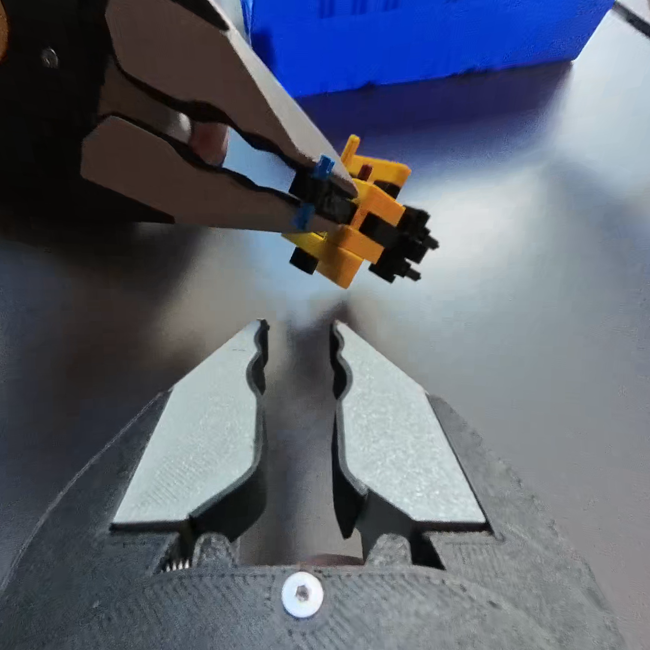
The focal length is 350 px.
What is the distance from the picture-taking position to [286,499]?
146mm

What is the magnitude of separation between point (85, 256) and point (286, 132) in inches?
6.94

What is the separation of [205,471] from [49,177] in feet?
0.464

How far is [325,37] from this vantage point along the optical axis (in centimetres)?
28.4

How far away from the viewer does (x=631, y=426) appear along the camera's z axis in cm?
17.0

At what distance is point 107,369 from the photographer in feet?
0.584

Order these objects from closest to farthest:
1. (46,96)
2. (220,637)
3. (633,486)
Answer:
(220,637) < (46,96) < (633,486)

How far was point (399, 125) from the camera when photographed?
0.985 ft

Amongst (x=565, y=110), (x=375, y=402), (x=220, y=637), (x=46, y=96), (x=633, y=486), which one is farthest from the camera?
(x=565, y=110)

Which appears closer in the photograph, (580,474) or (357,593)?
(357,593)

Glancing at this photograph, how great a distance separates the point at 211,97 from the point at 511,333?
0.178 meters

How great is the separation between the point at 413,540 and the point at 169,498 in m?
0.047

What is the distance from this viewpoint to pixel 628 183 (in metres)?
0.264

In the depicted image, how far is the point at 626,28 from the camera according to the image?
15.14 inches

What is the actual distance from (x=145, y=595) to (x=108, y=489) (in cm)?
2.6

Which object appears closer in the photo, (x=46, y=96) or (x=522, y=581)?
(x=522, y=581)

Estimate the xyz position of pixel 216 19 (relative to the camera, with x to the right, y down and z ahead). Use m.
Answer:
(-0.036, -0.095, 0.118)

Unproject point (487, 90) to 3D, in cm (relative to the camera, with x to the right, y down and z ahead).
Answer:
(13.4, -19.4, 32.6)

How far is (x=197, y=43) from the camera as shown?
4.71 inches

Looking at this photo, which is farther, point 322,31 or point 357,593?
point 322,31

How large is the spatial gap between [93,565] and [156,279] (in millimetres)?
188

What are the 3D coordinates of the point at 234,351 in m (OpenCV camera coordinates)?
(-0.030, 0.010, 0.109)

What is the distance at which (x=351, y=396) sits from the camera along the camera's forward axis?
0.305ft
